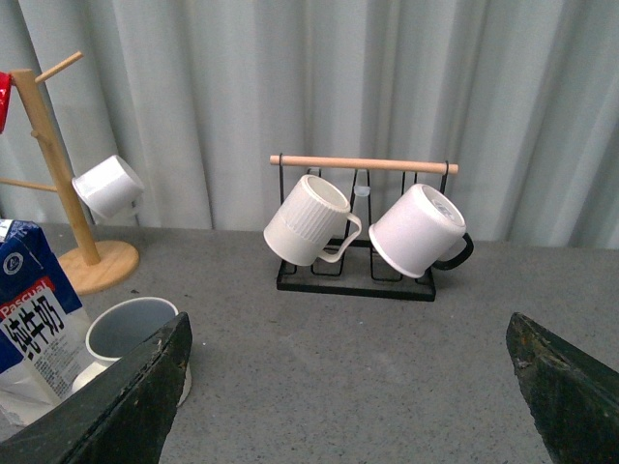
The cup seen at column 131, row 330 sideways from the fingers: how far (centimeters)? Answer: left by 19.1
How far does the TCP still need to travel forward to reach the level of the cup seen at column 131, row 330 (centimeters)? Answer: 21.3
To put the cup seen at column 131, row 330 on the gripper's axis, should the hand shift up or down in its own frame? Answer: down
